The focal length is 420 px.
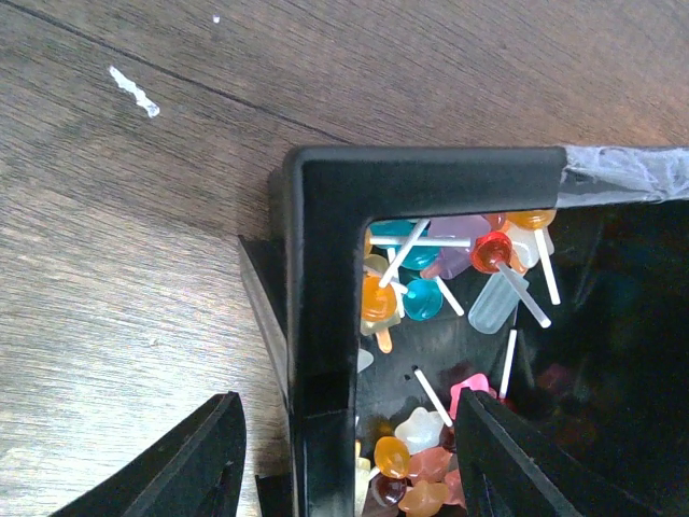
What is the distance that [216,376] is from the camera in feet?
0.46

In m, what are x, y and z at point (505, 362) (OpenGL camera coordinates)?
(0.064, -0.041, -0.171)

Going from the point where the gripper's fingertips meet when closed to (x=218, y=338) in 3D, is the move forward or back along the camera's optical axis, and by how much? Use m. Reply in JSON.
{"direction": "forward", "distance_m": 0.041}

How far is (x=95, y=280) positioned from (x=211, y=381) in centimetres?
4.8

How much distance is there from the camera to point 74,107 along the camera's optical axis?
0.348 feet

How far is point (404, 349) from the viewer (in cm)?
15.2

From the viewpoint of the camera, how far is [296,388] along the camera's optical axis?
6.5cm

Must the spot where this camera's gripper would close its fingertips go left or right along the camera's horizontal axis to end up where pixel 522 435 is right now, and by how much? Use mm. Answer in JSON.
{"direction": "right", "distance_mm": 28}

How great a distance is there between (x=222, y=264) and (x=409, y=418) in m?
0.09

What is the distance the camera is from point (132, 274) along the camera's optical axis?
0.12 meters

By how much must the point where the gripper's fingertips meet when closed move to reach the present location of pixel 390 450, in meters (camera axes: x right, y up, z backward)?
(0.015, -0.035, -0.060)

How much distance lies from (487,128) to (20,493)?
19.2cm

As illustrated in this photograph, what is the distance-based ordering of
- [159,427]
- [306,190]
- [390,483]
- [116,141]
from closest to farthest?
[306,190] → [116,141] → [159,427] → [390,483]

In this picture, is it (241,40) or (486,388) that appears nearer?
(241,40)

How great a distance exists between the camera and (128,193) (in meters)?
0.12

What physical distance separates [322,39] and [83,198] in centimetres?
8.0

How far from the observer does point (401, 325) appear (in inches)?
5.82

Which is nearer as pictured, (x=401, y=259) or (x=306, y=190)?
(x=306, y=190)

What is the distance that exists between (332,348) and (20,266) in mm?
99

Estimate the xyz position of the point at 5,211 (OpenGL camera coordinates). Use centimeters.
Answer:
(-8.8, 1.3, -10.7)

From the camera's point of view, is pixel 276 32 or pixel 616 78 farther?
pixel 616 78

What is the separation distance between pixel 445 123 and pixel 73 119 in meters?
0.11

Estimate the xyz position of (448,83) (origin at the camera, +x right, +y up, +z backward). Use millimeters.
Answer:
(33, 59, -138)

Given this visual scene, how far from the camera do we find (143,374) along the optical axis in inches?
5.18

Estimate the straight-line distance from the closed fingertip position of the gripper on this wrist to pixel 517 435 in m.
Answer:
0.04

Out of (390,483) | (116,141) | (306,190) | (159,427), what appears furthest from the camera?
(390,483)

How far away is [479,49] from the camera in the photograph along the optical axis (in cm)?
13.8
